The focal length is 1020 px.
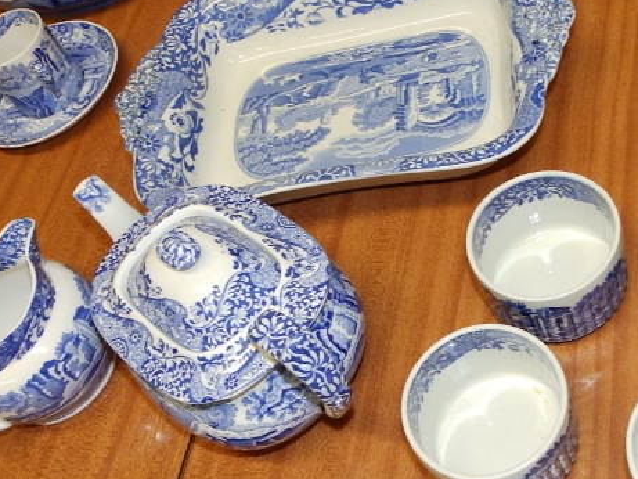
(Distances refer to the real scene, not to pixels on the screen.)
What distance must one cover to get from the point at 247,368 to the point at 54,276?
0.27m

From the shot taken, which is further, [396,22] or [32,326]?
[396,22]

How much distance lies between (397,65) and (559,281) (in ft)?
1.13

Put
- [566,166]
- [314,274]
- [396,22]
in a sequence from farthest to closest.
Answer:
[396,22] > [566,166] > [314,274]

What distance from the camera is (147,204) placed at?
3.33 ft

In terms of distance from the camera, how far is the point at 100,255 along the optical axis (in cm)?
110

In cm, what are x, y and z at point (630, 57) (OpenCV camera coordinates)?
(32, -19, 103)

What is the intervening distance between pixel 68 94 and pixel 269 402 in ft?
1.89

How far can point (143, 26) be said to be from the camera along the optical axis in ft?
4.31

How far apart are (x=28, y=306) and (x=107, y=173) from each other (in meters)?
0.28

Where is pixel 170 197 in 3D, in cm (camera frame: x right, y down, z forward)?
(-13, -4, 92)

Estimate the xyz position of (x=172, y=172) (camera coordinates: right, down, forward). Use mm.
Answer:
(-147, -68, 1052)

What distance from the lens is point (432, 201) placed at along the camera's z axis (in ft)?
3.31

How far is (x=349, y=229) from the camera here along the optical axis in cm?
102

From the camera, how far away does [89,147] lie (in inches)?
47.7

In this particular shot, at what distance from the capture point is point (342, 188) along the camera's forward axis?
101cm

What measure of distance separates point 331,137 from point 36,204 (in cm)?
35

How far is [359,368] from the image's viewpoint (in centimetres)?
93

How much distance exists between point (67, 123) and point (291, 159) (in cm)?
30

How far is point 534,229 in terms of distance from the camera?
0.93 meters

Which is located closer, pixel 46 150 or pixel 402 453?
pixel 402 453

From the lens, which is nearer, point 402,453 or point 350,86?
point 402,453

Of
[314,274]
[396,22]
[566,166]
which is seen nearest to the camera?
[314,274]
